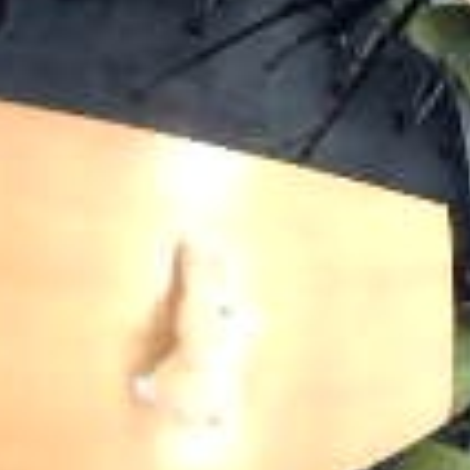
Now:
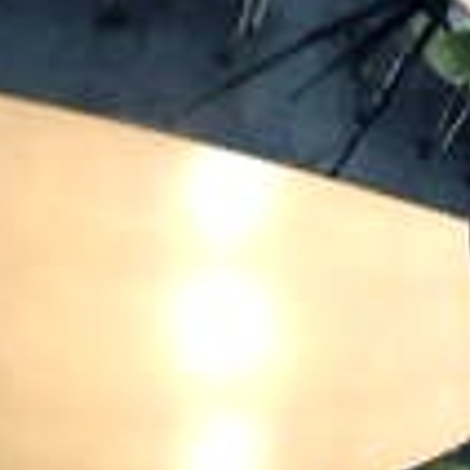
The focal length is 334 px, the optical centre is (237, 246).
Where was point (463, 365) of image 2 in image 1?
[440, 357]
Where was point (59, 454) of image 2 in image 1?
out of view
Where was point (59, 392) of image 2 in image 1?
[28, 418]
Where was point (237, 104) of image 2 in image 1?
[207, 76]
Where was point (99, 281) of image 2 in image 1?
[59, 298]
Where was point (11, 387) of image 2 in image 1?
out of view
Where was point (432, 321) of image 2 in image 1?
[410, 312]
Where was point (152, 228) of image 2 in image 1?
[115, 234]
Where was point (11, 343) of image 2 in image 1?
out of view
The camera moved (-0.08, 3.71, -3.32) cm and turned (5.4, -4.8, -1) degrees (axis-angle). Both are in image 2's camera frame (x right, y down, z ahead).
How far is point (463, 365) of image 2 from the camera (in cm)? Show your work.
Same point in image 1: (440, 357)
Lens distortion: too large to triangulate
Depth ≈ 56.3 cm
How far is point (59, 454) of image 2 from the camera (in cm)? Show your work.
Same point in image 1: out of view, so can't triangulate
Depth ≈ 27.9 cm
